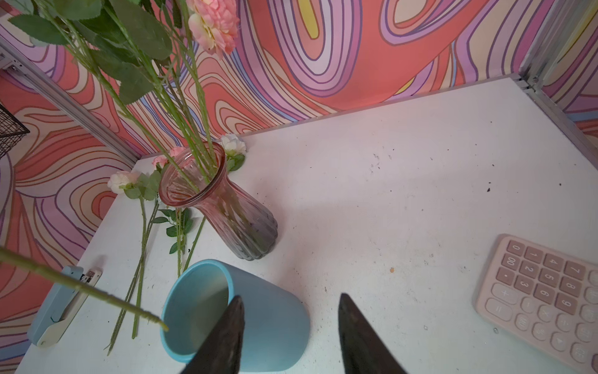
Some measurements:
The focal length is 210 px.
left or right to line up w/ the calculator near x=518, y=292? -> Right, as far as I can tell.
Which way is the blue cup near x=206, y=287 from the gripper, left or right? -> I'd say left.
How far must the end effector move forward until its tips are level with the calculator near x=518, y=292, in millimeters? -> Still 121mm.
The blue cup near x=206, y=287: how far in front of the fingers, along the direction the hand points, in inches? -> That'd be 3.5in.
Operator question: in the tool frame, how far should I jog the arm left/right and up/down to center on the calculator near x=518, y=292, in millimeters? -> Move 290mm to the right and 143mm down.
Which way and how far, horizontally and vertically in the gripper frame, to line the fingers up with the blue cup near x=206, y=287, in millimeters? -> It's 88mm to the left and 99mm down.
